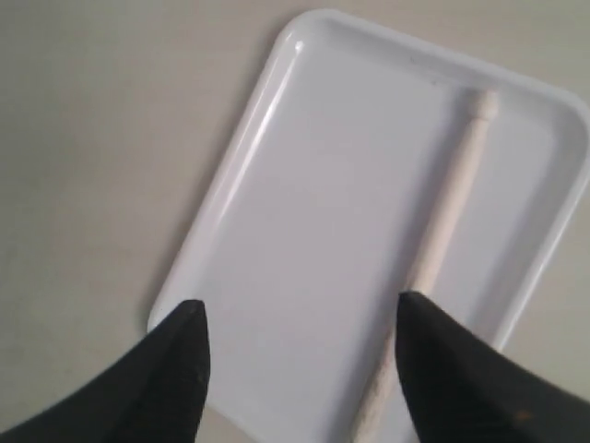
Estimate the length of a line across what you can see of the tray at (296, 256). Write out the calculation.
Physical span: about 19.8 cm
Opposite edges: (216, 176), (518, 315)
Apparent span = sqrt((518 - 216)^2 + (315 - 176)^2) = 332 px
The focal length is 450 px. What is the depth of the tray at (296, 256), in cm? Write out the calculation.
Distance from the camera = focal length * physical span / apparent span = 450 * 19.8 / 332 = 26.8 cm
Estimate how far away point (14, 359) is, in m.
0.356
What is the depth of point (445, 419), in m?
0.082
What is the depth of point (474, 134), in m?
0.257
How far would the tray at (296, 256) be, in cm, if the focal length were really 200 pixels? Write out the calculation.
Distance from the camera = focal length * physical span / apparent span = 200 * 19.8 / 332 = 11.9 cm
